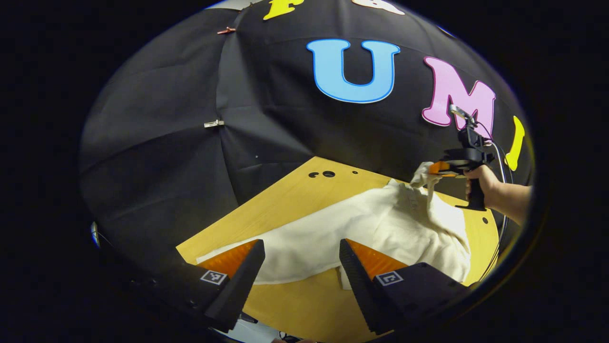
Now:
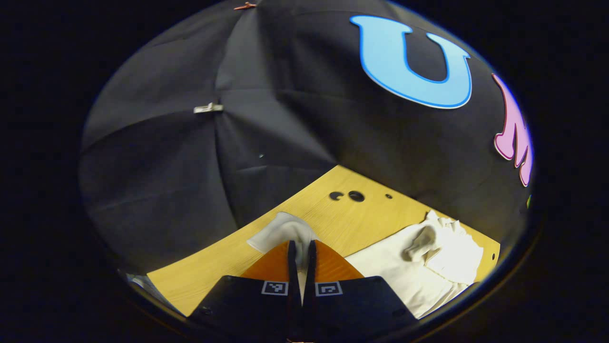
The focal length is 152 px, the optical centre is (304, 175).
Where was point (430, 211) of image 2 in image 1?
[390, 180]
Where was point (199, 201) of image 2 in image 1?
[211, 196]
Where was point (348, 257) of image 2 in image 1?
[320, 210]
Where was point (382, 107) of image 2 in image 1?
[335, 110]
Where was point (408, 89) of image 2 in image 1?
[346, 94]
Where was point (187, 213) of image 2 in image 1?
[202, 207]
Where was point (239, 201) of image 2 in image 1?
[242, 193]
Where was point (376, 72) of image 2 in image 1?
[324, 87]
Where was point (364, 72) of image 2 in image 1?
[317, 88]
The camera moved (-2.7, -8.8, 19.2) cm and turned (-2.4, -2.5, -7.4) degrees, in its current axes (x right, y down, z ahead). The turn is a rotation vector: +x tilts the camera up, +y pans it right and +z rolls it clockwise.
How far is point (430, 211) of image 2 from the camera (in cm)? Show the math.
Same point in image 1: (390, 180)
Lens distortion: too large to triangulate
Estimated depth ≈ 37.3 cm
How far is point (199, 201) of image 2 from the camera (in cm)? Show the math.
Same point in image 1: (211, 196)
Lens distortion: too large to triangulate
Estimated depth ≈ 51.4 cm
